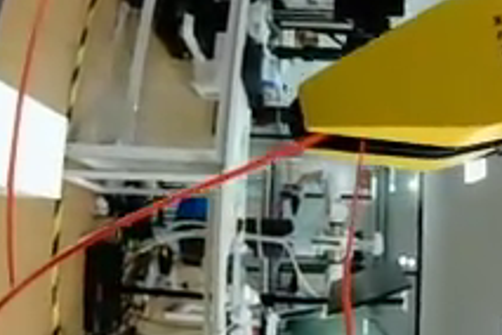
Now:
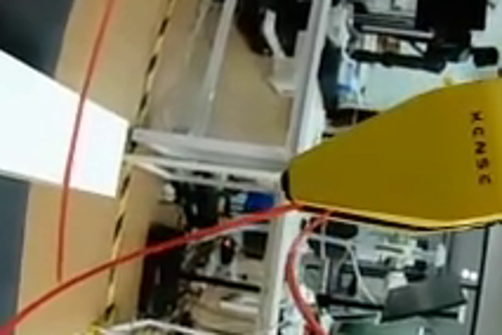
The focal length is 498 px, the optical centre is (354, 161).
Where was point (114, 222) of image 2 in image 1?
[51, 241]
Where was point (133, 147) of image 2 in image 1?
[66, 157]
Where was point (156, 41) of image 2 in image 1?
[77, 52]
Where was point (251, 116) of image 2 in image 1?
[176, 122]
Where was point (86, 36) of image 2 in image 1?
[8, 52]
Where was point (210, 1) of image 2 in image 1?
[128, 7]
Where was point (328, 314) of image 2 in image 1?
[274, 313]
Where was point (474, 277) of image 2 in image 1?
[412, 263]
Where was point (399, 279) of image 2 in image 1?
[339, 271]
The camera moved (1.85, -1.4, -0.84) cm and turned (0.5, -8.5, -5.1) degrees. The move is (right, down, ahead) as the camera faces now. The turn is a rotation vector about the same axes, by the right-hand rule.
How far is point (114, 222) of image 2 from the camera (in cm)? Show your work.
Match in image 1: (51, 241)
Lens distortion: too large to triangulate
Estimated depth ≈ 186.4 cm
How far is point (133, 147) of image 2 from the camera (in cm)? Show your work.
Match in image 1: (66, 157)
Lens distortion: too large to triangulate
Estimated depth ≈ 195.9 cm
